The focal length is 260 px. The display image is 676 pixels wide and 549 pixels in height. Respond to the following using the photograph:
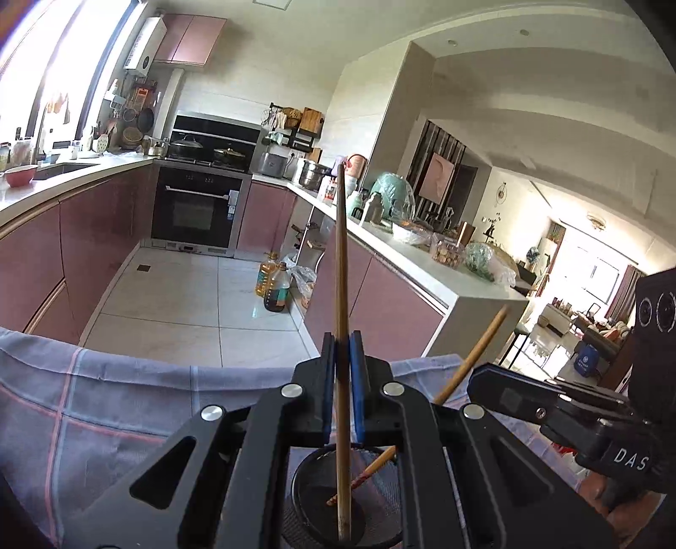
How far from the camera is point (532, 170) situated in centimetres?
317.1

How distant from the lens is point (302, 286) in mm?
1615

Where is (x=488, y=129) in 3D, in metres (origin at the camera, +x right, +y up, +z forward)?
(1.966, 1.912, 2.653)

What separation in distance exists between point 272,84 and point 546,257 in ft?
21.586

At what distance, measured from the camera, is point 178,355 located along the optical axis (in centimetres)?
107.6

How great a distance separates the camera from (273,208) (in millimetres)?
2191

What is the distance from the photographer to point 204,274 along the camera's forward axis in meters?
1.851

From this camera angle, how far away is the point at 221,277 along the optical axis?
6.252 ft

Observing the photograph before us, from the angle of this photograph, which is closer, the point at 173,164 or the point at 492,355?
the point at 492,355

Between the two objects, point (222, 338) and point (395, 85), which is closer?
point (222, 338)

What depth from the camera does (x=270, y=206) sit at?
2172 mm

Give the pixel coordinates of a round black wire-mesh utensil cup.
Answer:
(312, 502)

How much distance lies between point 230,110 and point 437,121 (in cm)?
265.2

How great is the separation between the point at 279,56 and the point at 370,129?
1.485 meters

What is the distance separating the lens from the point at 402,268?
0.824 m

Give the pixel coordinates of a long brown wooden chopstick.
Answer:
(341, 262)

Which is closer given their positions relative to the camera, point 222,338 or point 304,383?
point 304,383

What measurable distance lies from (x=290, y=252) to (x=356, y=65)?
200.5 centimetres

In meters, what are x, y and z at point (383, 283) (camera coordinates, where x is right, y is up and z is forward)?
(0.150, -0.032, 0.902)
